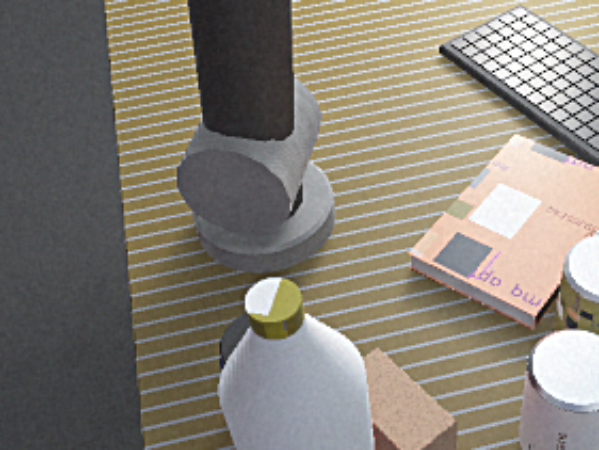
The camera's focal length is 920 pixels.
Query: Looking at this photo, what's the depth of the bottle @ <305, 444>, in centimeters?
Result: Seen from the camera, the bottle @ <305, 444> lies at a depth of 51.2 centimetres.
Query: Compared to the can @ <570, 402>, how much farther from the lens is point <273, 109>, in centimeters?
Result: The additional distance from the camera to point <273, 109>, beyond the can @ <570, 402>, is 16.0 centimetres.
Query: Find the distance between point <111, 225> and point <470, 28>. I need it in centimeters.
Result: The segment joining point <111, 225> and point <470, 28> has a length of 115.1 centimetres.
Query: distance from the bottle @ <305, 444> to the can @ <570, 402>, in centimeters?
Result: The real-world distance between the bottle @ <305, 444> and the can @ <570, 402> is approximately 23.4 centimetres.
